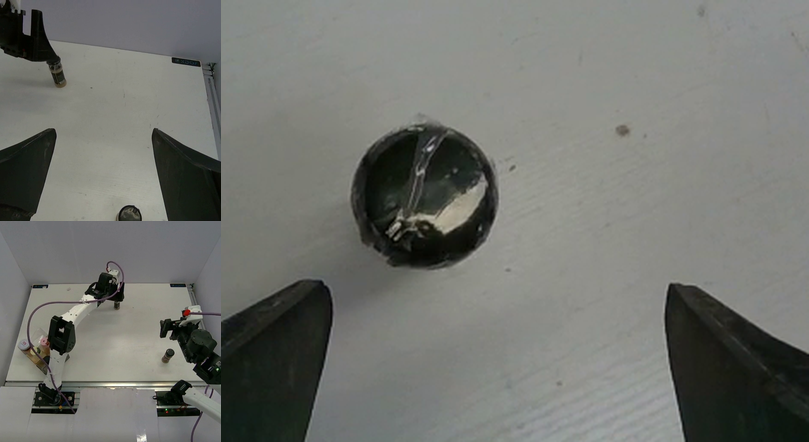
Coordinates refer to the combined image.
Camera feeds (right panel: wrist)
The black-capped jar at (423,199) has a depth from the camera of 19 cm.
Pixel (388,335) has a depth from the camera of 29 cm.
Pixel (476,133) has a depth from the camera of 30 cm.
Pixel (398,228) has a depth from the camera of 19 cm.
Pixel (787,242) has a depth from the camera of 33 cm.
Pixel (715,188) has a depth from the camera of 32 cm.
